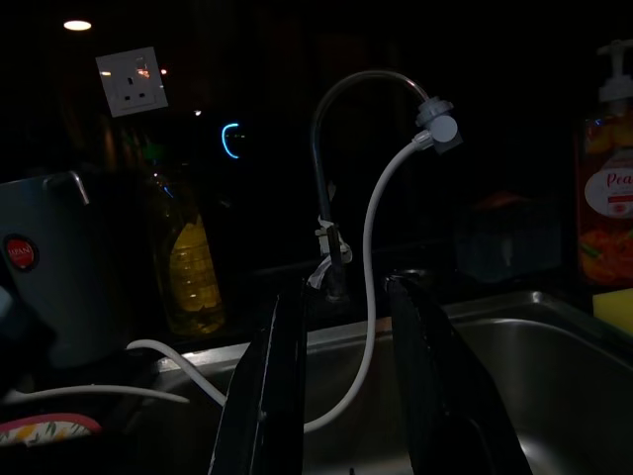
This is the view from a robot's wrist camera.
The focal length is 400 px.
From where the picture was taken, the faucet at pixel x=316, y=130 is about 49 cm away.
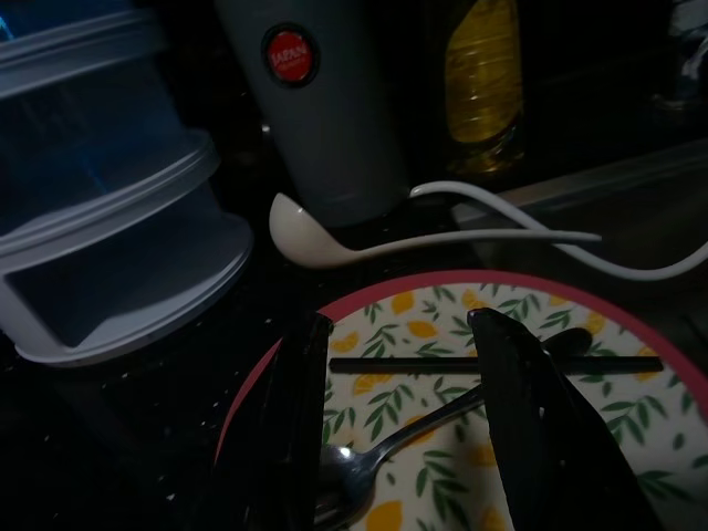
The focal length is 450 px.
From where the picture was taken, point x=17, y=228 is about 30 cm away.
